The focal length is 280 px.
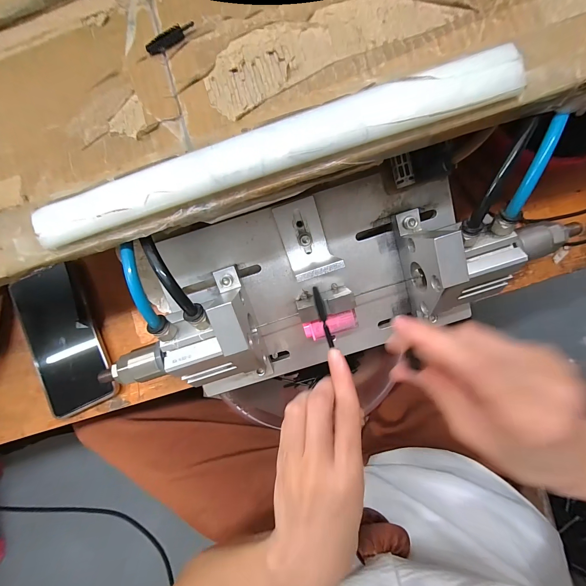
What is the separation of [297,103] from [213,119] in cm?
5.4

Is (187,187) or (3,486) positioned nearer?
(187,187)

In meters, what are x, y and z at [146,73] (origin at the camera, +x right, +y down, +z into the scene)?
(-0.096, -0.143, 0.184)

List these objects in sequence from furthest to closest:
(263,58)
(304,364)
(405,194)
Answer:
1. (304,364)
2. (405,194)
3. (263,58)

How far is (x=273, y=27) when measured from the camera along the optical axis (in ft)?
0.584

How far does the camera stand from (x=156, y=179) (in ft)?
0.541

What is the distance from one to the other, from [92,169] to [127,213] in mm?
47

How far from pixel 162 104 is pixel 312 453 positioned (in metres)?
0.243

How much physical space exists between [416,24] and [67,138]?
0.230 m

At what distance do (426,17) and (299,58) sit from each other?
7.8 centimetres

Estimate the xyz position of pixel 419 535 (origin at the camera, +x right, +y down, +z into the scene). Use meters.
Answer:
(0.129, 0.247, 0.288)

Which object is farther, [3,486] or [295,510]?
[3,486]

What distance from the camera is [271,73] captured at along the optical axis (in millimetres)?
177

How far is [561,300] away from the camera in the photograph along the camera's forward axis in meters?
0.980

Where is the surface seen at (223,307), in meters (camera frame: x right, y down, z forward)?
(-0.048, 0.010, 0.197)

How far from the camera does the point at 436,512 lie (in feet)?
1.002

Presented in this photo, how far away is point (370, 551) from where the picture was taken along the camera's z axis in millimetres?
251

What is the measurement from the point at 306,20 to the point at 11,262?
0.243 m

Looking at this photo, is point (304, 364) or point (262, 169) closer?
point (262, 169)

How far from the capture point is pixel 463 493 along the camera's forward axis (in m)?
0.323

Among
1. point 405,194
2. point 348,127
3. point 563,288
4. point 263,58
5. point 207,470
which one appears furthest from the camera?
point 563,288

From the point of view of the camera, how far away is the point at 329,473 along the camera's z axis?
0.575ft

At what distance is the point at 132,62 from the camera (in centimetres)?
18.5
